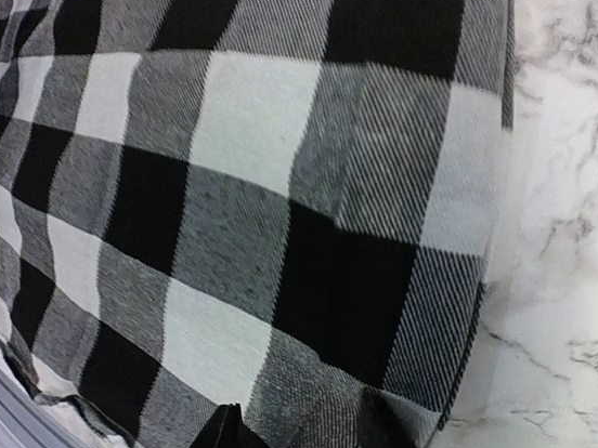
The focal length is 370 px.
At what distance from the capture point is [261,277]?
111mm

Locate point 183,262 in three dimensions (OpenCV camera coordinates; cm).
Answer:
(-3.9, 1.3, 12.2)

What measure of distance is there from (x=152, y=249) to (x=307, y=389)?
7.2cm

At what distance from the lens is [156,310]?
0.421ft

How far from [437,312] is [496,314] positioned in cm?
1.8

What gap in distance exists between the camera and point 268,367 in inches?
4.37

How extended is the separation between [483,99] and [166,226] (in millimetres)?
106

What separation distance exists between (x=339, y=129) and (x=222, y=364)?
0.08 meters

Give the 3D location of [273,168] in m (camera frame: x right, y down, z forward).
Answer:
(-0.007, -0.016, 0.106)

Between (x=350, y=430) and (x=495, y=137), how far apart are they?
0.295ft

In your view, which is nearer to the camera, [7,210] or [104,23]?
[104,23]

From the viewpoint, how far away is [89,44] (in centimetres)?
14.2

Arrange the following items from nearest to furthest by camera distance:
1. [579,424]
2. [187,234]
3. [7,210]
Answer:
1. [579,424]
2. [187,234]
3. [7,210]

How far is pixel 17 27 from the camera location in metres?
0.18

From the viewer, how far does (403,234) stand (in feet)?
0.29

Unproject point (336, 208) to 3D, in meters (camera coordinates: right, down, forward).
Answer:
(0.010, -0.004, 0.097)

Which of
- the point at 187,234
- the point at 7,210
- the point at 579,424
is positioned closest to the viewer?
the point at 579,424

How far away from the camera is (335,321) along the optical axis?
0.10 meters

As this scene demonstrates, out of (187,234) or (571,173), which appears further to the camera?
(187,234)

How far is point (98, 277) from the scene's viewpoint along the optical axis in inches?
5.57

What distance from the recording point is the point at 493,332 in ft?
0.29

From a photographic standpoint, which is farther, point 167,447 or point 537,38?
point 167,447
